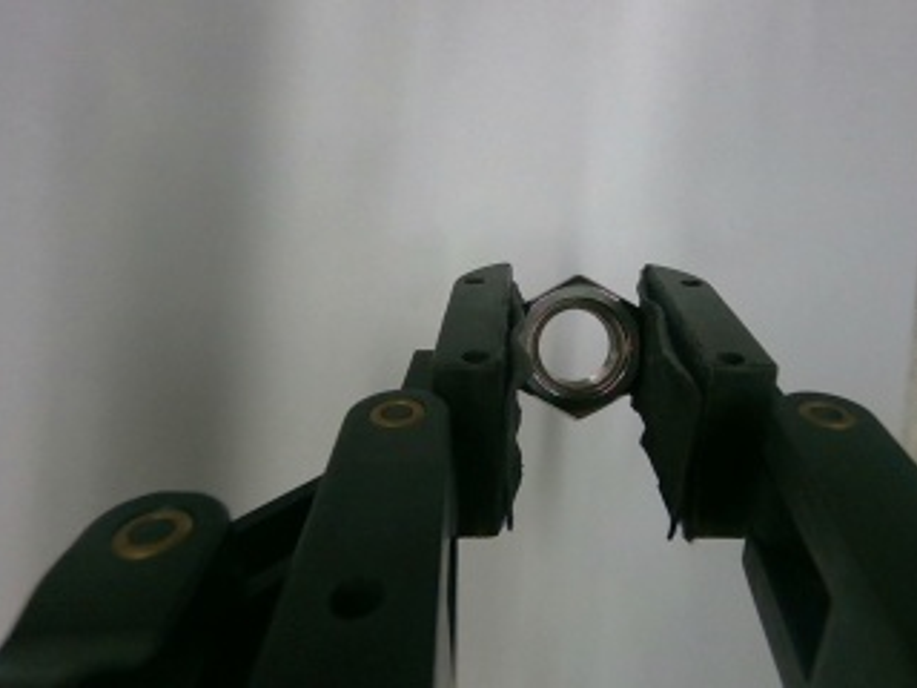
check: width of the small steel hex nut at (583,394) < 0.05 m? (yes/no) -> Yes
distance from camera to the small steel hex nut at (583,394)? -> About 10.2 cm
